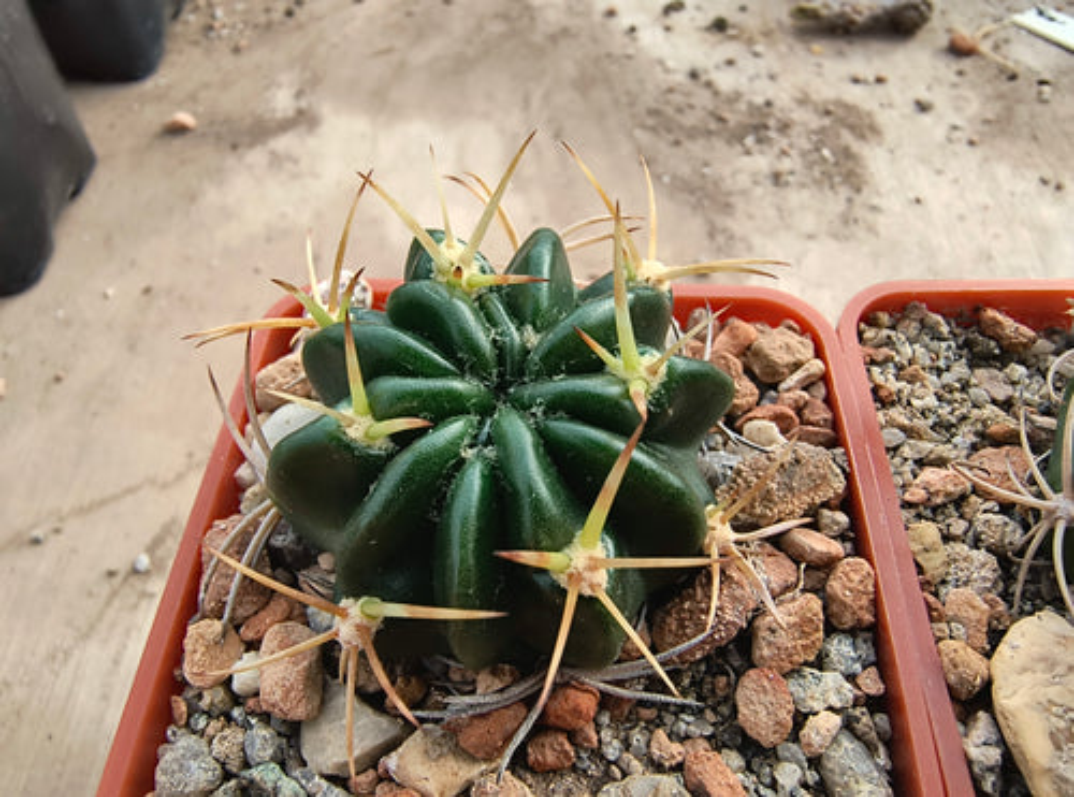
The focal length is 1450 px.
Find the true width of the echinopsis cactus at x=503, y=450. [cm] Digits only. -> 4.7
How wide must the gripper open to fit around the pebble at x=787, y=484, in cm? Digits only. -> 0.7
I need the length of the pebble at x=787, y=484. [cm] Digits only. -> 1.3
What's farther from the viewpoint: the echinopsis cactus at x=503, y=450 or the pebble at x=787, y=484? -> pebble
